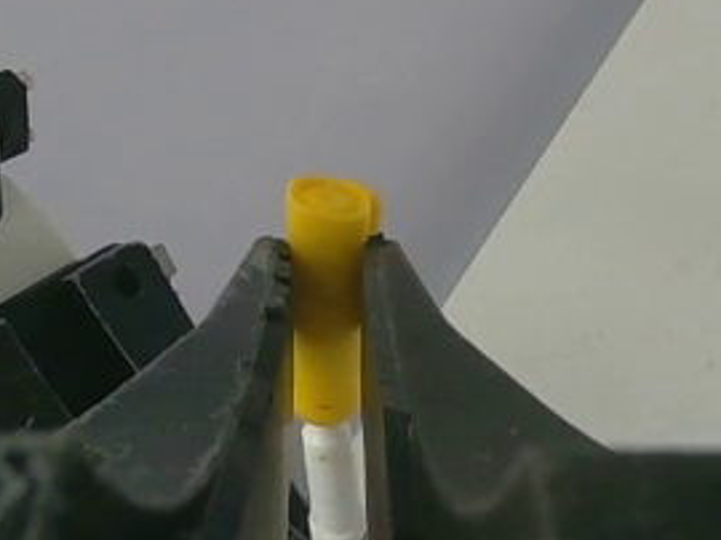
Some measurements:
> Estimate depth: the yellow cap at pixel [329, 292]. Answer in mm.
146 mm
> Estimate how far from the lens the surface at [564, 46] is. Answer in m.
0.887 m
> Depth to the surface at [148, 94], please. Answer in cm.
74.1 cm
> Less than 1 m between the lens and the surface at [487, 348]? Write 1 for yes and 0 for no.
1
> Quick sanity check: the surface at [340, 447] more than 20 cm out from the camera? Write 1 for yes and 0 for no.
0
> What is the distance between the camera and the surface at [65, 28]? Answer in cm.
70.8 cm
